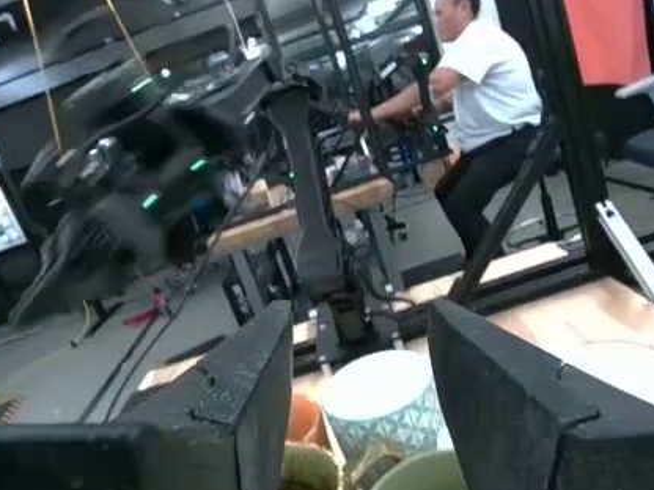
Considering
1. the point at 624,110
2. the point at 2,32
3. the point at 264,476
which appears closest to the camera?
the point at 264,476

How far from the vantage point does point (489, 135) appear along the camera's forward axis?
1986mm

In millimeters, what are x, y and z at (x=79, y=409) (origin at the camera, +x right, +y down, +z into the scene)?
(-1185, 786, 2405)

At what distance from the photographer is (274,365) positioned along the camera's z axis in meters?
0.08

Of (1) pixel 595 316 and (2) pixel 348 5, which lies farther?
(2) pixel 348 5

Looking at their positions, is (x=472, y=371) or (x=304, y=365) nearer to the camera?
(x=472, y=371)

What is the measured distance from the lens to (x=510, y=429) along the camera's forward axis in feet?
0.24

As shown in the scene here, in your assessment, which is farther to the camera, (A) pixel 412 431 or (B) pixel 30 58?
(B) pixel 30 58

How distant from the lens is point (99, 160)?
41.2 cm

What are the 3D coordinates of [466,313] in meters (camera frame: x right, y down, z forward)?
(0.027, 0.013, 0.098)

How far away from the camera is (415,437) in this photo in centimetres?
32.3

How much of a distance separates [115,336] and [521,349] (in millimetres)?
3538

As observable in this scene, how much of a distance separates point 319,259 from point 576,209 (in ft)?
1.11

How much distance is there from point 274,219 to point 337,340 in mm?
1050

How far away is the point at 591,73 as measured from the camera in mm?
2271

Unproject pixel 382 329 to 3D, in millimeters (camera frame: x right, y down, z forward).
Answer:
(76, 114, 699)

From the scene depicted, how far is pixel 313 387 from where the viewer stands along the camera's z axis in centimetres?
66.2

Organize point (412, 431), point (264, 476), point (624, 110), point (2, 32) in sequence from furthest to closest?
point (2, 32) > point (624, 110) > point (412, 431) > point (264, 476)

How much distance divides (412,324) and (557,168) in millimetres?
279

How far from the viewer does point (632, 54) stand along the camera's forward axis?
2.10 meters

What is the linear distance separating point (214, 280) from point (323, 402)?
3280 mm

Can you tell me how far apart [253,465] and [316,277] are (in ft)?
1.83

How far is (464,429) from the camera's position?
0.288 ft
